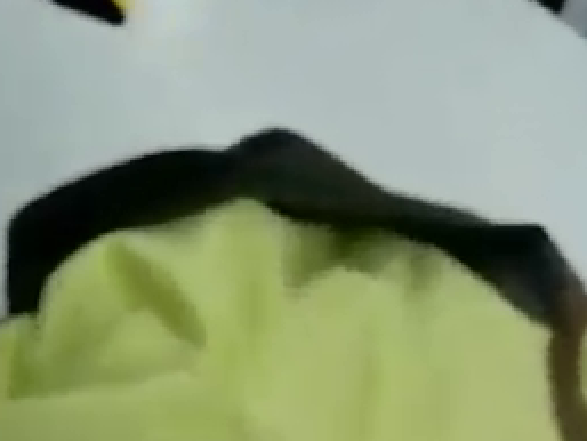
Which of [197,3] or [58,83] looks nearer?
[58,83]

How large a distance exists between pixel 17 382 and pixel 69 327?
0.02m

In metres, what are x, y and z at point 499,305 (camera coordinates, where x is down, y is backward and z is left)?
(0.038, -0.208, -0.097)

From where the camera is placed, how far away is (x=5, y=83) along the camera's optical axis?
257mm

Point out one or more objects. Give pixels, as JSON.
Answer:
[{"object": "yellow cloth", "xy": [263, 385]}]

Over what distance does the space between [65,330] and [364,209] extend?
4.16 inches

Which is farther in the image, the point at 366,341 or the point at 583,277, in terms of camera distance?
the point at 583,277

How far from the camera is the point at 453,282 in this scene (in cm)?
21.1

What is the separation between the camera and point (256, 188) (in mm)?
150

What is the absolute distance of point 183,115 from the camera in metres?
0.26

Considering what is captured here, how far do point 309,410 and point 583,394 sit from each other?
132 millimetres

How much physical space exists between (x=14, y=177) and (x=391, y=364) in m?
0.19

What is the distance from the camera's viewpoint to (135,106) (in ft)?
0.86

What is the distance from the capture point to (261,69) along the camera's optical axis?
32.9 centimetres

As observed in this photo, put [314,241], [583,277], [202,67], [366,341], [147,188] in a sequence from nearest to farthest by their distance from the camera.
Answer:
[147,188]
[366,341]
[314,241]
[583,277]
[202,67]

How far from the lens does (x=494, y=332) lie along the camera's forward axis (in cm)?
19.5

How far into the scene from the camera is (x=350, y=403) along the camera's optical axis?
0.505 feet

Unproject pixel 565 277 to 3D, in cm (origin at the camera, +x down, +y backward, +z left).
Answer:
(2.8, -22.9, -14.8)
